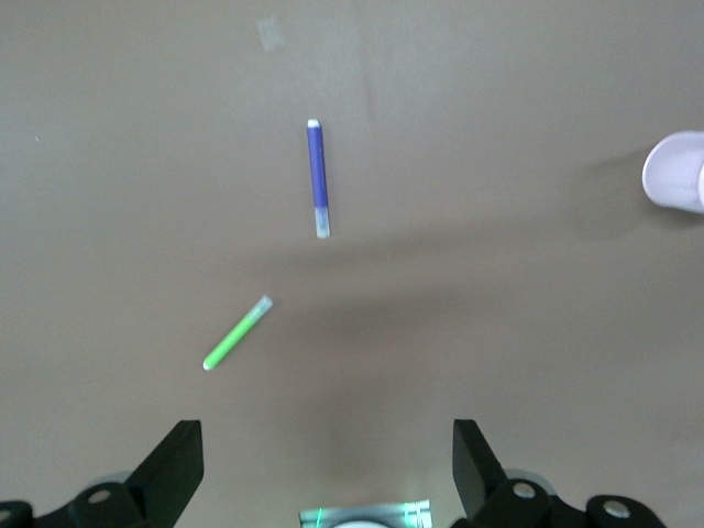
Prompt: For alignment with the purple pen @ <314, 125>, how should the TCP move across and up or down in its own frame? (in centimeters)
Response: left by 3.6 centimeters, up by 19.3 centimeters

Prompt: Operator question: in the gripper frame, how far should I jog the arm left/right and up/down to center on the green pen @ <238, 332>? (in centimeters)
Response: left by 14.2 centimeters, down by 5.4 centimeters

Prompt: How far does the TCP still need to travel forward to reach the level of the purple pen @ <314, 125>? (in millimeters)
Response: 328 millimeters

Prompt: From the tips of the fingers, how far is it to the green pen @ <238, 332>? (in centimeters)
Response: 41.3 centimeters

